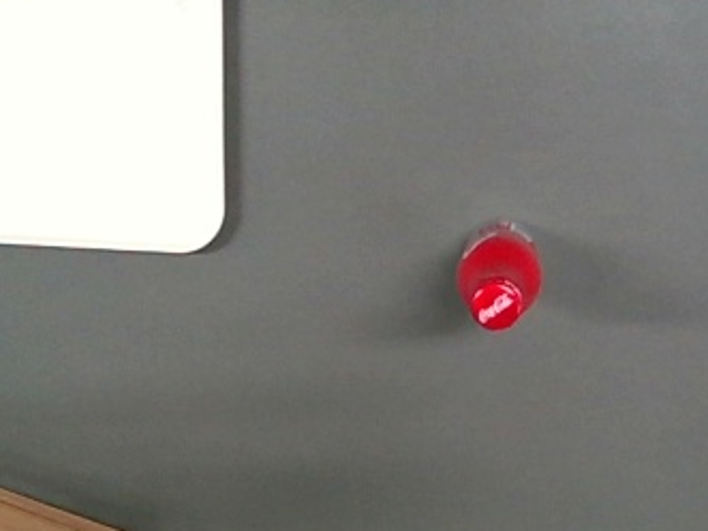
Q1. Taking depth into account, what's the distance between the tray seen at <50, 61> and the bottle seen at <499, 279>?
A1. 37.3 centimetres

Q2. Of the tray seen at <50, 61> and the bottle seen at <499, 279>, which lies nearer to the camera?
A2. the bottle

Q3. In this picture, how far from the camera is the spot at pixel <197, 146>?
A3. 62.1 centimetres

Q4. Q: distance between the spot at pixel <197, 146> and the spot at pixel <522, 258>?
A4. 25.6 centimetres

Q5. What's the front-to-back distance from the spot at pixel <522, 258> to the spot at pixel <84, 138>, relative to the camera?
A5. 12.4 centimetres

